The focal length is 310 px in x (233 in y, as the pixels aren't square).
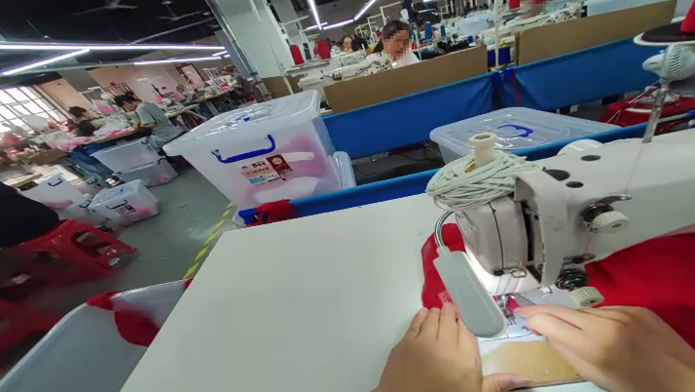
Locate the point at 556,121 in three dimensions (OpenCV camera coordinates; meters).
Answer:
(0.741, -0.350, 1.076)

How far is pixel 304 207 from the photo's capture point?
0.777 m

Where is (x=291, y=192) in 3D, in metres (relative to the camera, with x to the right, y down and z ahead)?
(-0.163, -0.010, 0.927)

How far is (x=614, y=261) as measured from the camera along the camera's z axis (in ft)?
0.952

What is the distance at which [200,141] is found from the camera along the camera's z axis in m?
0.805

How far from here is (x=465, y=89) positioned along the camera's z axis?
5.131 ft

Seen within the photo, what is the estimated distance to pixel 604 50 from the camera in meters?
1.492

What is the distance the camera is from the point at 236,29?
14.911 feet

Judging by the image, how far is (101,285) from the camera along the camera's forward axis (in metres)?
2.045

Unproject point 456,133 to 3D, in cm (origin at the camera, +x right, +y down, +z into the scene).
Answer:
(43.1, -32.2, 122.1)

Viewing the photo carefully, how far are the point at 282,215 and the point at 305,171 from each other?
0.204 metres

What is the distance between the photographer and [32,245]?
2259 millimetres

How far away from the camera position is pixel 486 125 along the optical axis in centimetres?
121.4
